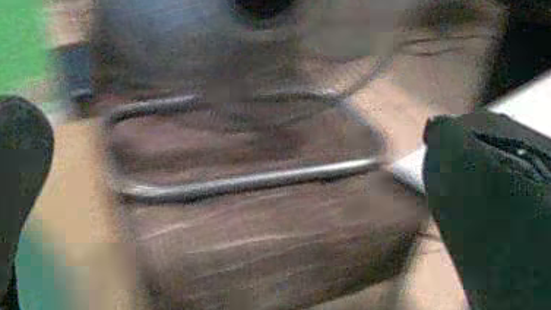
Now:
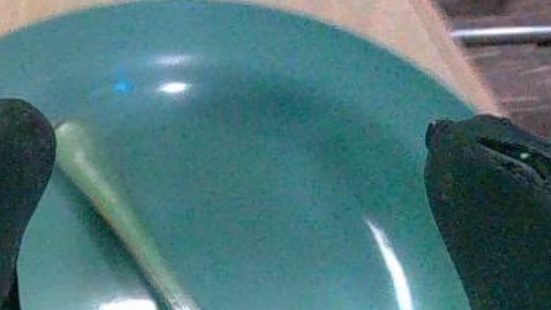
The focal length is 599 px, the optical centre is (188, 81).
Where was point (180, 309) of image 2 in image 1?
out of view
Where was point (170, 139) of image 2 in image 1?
out of view
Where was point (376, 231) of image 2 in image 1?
out of view
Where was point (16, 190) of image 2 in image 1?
on the gripper
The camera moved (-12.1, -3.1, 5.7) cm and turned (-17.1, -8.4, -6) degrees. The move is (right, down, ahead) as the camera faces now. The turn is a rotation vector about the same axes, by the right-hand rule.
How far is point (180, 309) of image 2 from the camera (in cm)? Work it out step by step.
In image 1: out of view, so can't triangulate
Depth by eye ≈ 18.8 cm
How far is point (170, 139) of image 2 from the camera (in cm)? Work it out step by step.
In image 1: out of view, so can't triangulate
Depth by eye ≈ 23.6 cm
